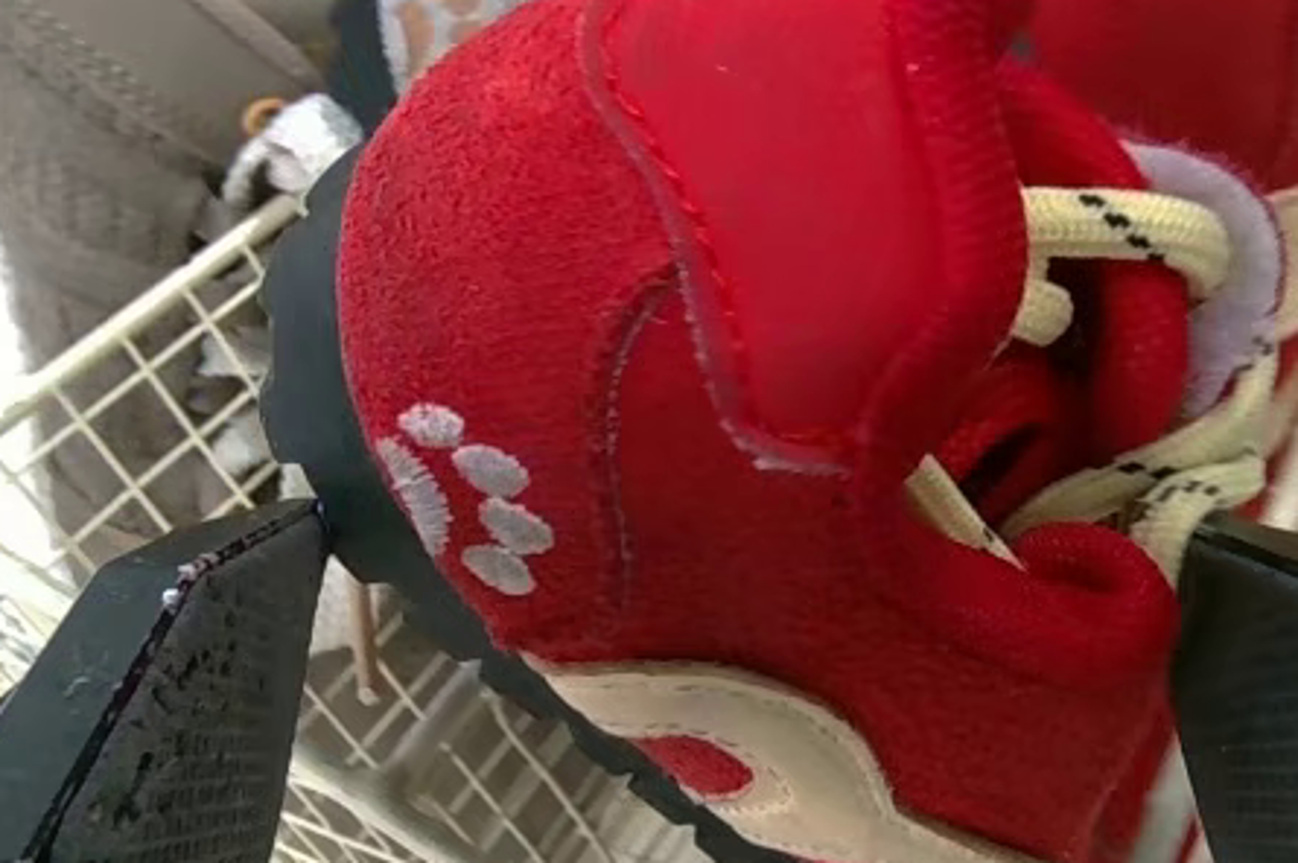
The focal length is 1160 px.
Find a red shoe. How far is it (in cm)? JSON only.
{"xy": [774, 330], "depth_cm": 6.8}
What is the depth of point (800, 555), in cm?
7.6
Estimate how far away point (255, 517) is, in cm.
9.4
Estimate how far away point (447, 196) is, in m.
0.08
